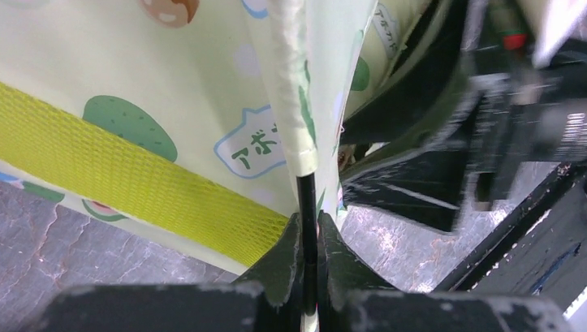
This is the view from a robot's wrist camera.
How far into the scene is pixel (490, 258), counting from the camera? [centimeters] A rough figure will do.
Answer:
roughly 36 cm
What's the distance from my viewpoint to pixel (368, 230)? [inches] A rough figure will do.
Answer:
roughly 13 in
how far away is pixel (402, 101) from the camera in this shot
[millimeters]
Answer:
roughly 213 mm
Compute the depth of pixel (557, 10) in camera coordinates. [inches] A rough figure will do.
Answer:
roughly 5 in
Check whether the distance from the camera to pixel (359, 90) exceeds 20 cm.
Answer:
yes
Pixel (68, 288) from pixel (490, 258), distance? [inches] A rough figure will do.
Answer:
roughly 16 in
